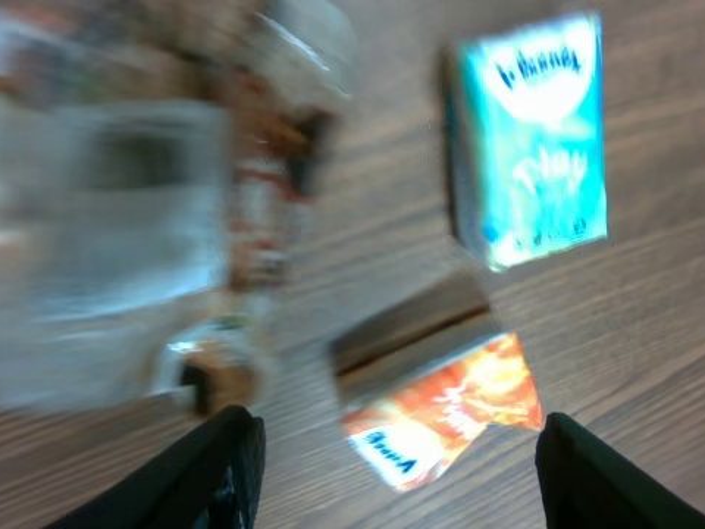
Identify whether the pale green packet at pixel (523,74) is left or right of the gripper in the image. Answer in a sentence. I'd say right.
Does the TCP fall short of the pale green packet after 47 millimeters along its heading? yes
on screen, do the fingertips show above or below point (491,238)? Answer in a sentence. The fingertips appear below point (491,238) in the frame.
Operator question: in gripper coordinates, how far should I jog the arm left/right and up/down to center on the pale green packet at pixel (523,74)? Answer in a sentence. Shift 38 millimeters to the right and 61 millimeters up.
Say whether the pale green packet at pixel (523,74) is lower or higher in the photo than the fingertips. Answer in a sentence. In the photo, the pale green packet at pixel (523,74) appears higher than the fingertips.
